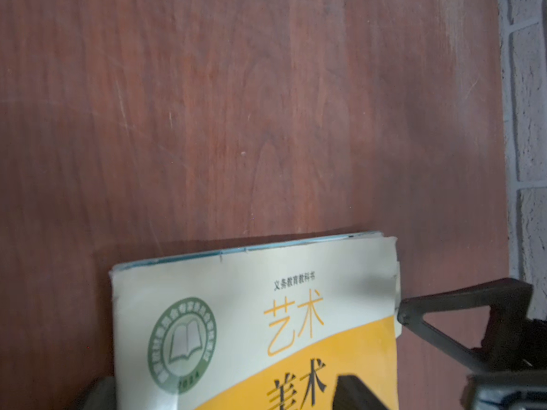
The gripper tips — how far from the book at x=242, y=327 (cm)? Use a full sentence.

The straight-line distance between the gripper tips and the book at x=242, y=327 is 3.3 cm.

